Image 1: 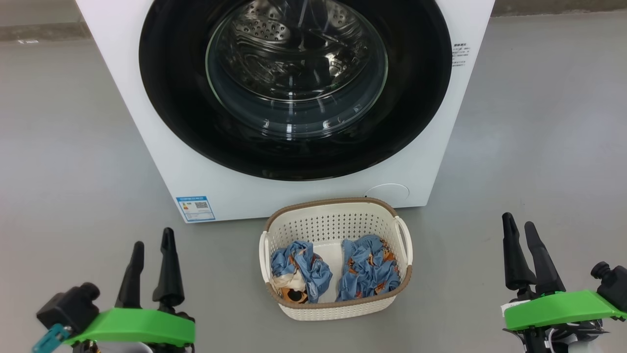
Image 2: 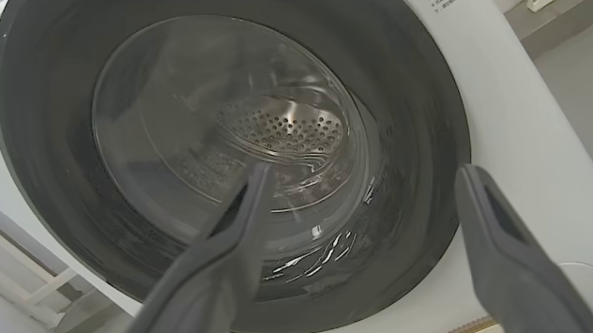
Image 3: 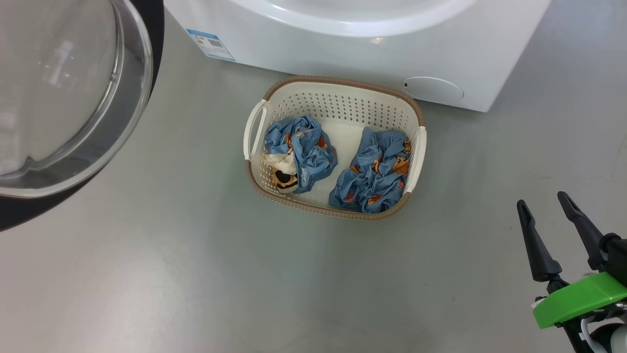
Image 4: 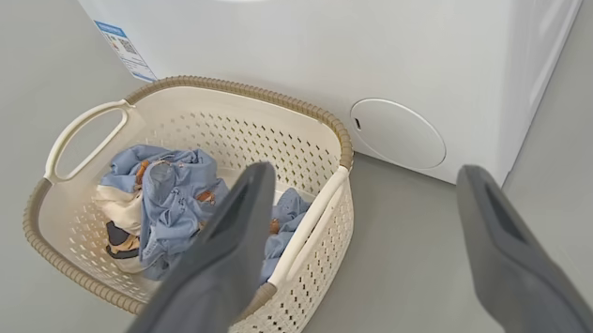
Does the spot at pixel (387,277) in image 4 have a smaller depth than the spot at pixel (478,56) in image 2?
no
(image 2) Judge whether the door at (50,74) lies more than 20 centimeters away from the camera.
yes
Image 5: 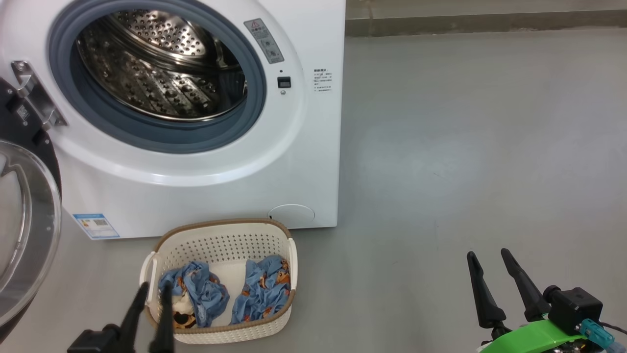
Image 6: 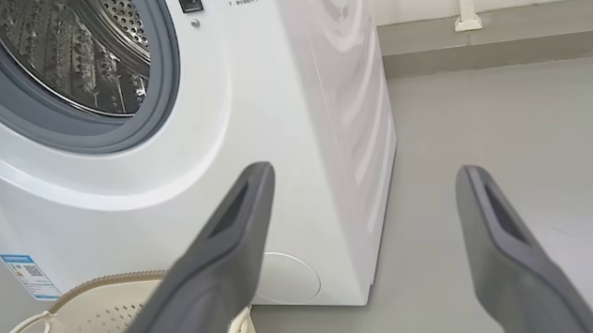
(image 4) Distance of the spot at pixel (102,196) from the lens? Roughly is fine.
about 50 centimeters
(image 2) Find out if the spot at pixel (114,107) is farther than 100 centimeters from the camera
no
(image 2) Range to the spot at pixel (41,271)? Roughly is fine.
about 156 centimeters
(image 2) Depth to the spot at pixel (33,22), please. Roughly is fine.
about 41 centimeters
